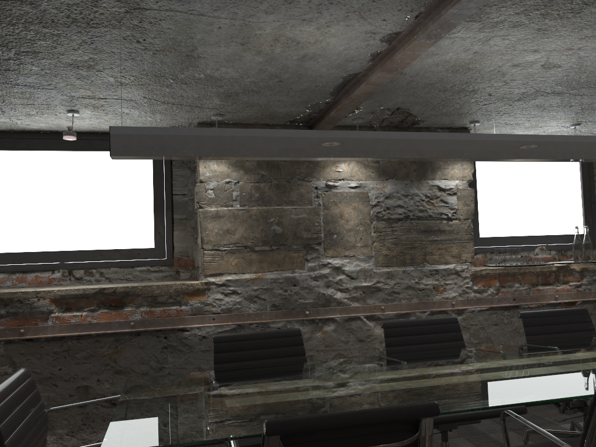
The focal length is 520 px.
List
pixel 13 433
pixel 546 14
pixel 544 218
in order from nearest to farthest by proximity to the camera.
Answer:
1. pixel 13 433
2. pixel 546 14
3. pixel 544 218

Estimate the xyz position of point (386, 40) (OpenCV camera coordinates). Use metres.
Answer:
(0.39, -0.80, 2.26)

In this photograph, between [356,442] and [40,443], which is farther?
[40,443]

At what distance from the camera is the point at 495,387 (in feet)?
6.43

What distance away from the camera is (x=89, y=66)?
7.96ft

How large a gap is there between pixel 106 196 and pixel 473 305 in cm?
281

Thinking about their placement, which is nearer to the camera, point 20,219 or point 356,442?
point 356,442

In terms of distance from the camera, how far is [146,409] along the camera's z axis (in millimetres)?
1839

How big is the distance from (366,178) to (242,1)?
210cm

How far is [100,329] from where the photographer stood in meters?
3.25

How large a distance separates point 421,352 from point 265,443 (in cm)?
154

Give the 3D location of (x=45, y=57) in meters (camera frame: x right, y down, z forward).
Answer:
(-1.13, -0.74, 2.30)

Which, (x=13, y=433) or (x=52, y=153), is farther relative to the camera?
(x=52, y=153)

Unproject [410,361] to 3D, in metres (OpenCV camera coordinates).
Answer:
(0.54, 0.66, 2.46)

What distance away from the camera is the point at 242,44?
223 cm

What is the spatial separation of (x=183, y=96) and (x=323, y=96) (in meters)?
0.81

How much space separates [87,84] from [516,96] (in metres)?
2.48

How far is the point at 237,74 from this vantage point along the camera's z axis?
2593 millimetres

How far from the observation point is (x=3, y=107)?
302cm

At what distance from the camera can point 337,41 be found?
7.29ft

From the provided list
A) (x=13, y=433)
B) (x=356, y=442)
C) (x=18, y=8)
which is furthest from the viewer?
(x=18, y=8)

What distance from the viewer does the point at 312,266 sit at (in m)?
3.63

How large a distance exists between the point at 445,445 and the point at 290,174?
1955 millimetres
